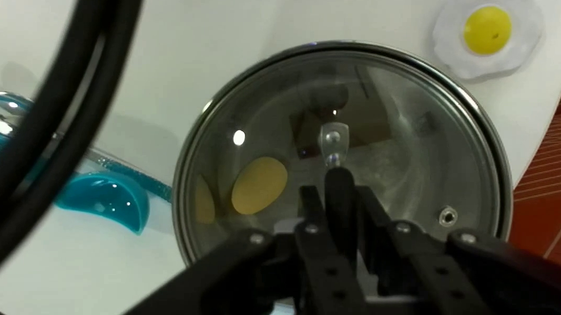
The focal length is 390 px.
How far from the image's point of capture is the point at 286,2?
28.4 cm

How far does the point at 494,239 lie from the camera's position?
0.123 metres

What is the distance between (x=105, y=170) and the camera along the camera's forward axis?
30.4cm

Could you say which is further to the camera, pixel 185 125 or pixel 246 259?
pixel 185 125

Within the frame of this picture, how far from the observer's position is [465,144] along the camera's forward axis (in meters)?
0.206

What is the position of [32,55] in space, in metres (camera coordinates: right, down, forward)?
(-0.196, -0.081, 0.299)

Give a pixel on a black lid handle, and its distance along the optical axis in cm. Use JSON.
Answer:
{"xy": [339, 184], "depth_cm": 16.2}

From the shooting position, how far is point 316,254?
0.106m

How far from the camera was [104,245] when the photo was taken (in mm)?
322

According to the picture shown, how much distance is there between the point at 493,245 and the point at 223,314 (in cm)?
8.3

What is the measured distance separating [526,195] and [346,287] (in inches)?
14.53

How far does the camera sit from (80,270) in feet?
1.075

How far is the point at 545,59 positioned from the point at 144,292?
1.183 ft

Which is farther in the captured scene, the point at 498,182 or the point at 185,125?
the point at 185,125

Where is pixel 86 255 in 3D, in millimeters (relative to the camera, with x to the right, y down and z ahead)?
(-169, 85, 325)

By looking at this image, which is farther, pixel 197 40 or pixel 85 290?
pixel 85 290

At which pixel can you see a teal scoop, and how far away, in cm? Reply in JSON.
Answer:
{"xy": [102, 187], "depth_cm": 28.7}

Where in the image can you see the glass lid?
[301,166]

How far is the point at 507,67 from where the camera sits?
0.909 feet

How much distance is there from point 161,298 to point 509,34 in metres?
0.286

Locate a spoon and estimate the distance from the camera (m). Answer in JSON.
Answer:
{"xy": [0, 114], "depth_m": 0.289}
